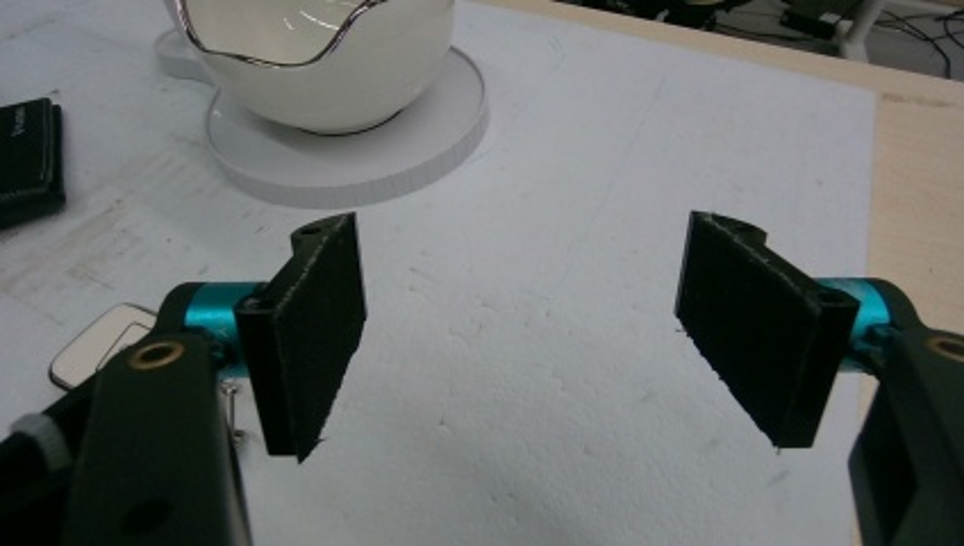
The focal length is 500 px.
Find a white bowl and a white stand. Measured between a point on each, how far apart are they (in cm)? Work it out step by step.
White bowl: at (319, 58), depth: about 21.1 cm
White stand: at (376, 146), depth: about 26.7 cm
Gap across the image: about 2.8 cm
Depth gap = 26.7 - 21.1 = 5.6 cm
Total distance = sqrt(gap across the image^2 + depth gap^2) = sqrt(2.8^2 + 5.6^2) = 6.3 cm
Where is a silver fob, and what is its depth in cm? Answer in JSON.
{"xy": [98, 342], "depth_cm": 18.9}
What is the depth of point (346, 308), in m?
0.102
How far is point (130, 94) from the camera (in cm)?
33.2
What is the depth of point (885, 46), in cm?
161.9
